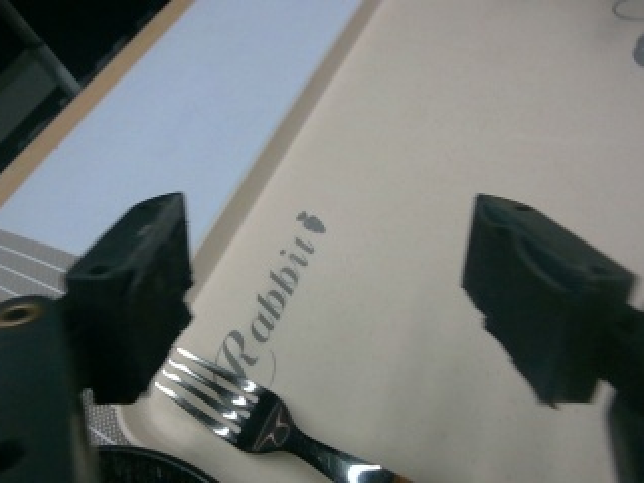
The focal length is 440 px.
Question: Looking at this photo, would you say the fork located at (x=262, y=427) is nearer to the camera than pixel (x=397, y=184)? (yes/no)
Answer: Yes.

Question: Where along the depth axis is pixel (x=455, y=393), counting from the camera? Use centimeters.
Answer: 15.4 cm from the camera.

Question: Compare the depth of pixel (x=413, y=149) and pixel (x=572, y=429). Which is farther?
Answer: Pixel (x=413, y=149).

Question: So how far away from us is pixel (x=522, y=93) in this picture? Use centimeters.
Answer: About 23.5 cm.

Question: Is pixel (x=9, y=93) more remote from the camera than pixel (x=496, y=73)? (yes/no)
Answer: Yes.

